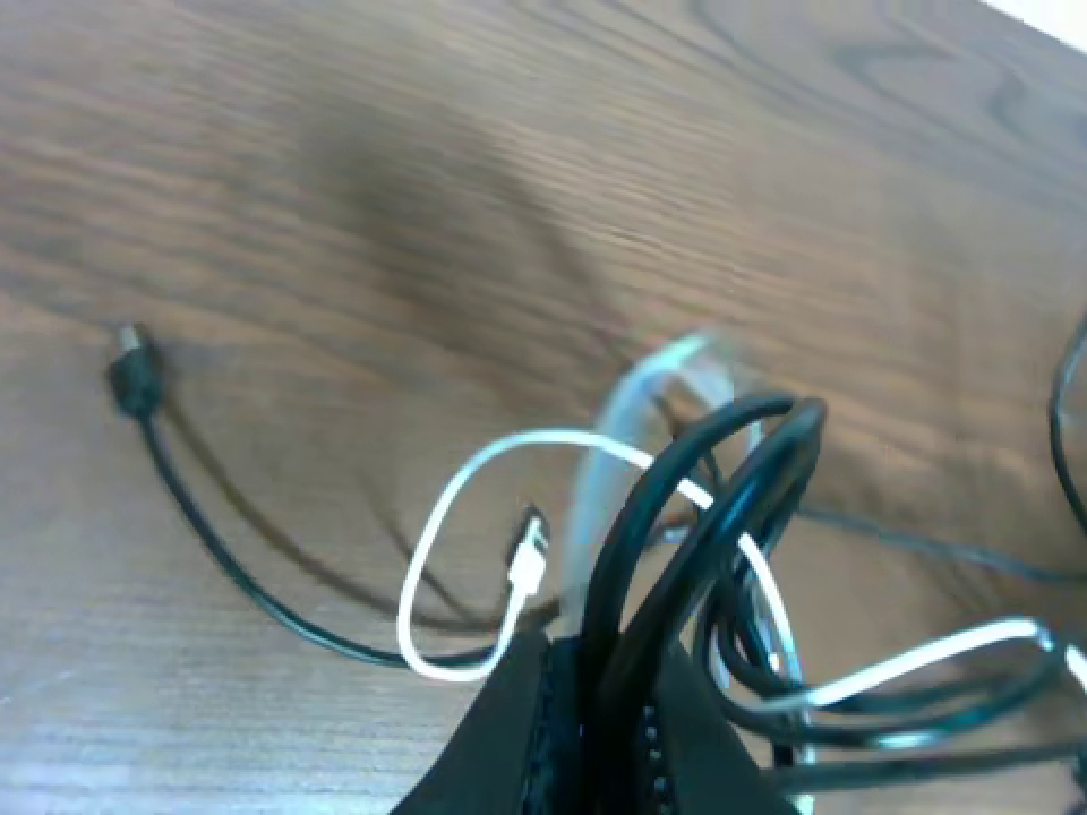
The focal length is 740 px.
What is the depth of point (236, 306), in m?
0.268
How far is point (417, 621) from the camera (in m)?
0.268
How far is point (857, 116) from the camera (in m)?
0.433
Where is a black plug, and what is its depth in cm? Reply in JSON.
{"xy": [132, 374], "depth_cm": 24.7}
